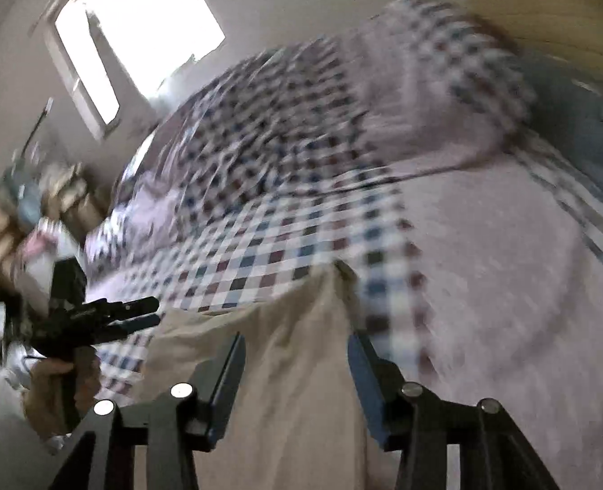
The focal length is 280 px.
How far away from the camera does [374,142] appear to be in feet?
1.790

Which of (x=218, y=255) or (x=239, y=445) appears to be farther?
(x=218, y=255)

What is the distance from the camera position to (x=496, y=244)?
10.86 inches

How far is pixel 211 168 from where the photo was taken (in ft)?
2.264

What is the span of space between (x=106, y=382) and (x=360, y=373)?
0.466 m

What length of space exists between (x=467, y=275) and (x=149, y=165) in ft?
3.226

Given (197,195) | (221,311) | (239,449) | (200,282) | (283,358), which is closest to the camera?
(239,449)

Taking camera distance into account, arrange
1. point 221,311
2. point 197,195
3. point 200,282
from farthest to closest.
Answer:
1. point 197,195
2. point 200,282
3. point 221,311

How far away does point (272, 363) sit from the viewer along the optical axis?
0.254 m

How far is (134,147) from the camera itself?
1.251 metres

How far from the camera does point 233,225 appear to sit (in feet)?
1.923

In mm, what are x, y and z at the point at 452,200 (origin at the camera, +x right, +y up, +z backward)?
(227, 71, -369)

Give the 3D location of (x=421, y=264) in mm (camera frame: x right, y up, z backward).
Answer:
(142, -21, -306)

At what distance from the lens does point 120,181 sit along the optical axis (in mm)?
1049

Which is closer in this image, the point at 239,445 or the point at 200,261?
the point at 239,445

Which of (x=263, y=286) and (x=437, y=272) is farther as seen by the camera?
(x=263, y=286)

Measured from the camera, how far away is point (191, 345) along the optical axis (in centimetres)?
30.2

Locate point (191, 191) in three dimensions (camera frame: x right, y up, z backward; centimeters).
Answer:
(-29.7, 14.8, -69.5)

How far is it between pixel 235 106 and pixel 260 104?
75 millimetres

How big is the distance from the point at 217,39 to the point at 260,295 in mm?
1265

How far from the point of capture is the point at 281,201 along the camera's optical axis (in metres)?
0.573

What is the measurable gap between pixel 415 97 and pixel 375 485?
0.619 metres

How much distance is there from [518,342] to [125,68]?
1.563 meters
